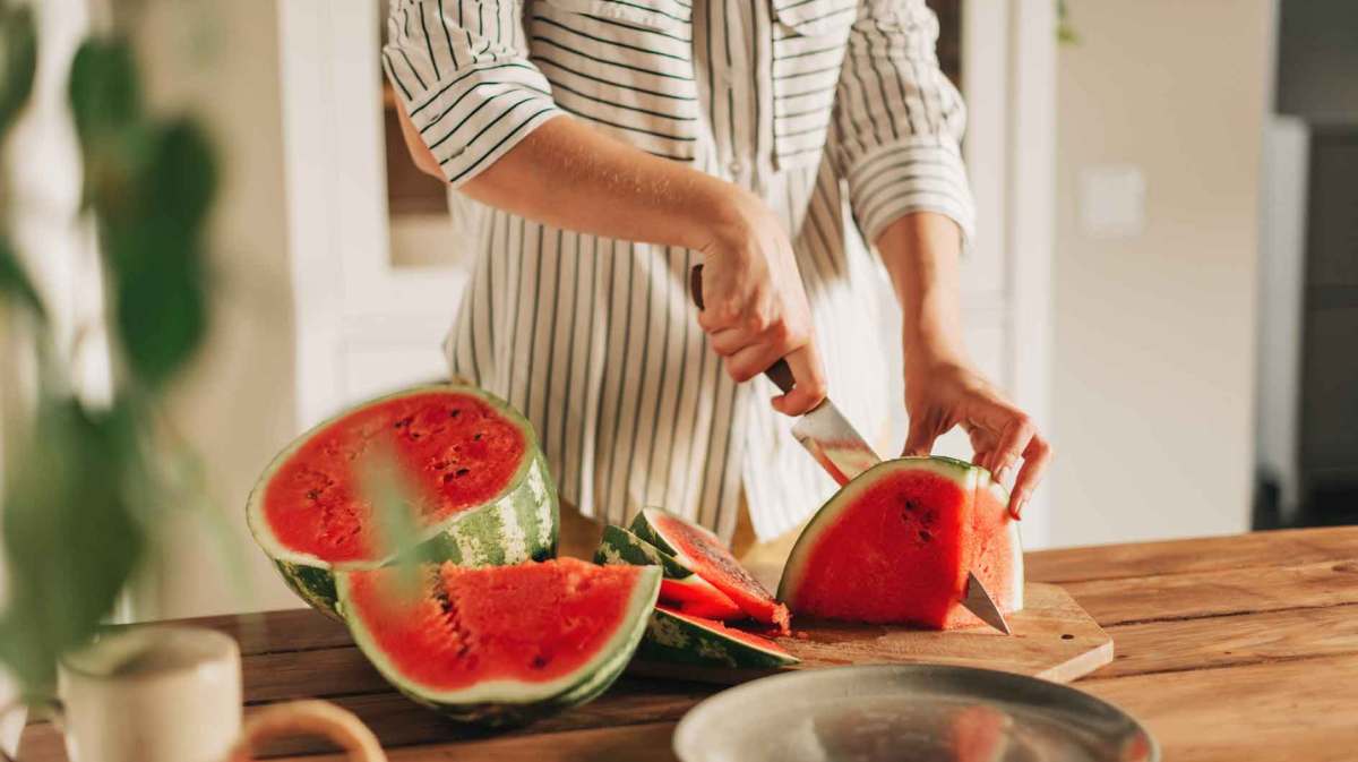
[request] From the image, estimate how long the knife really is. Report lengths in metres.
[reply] 0.4 m
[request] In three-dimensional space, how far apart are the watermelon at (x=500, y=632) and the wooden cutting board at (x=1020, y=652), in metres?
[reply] 0.4 m
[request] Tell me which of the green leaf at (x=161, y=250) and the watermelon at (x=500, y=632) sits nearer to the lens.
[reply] the green leaf
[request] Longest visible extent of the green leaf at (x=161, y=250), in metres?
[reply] 0.1 m
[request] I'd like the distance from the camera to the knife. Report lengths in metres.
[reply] 1.6 m
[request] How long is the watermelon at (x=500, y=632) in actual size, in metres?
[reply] 0.2 m
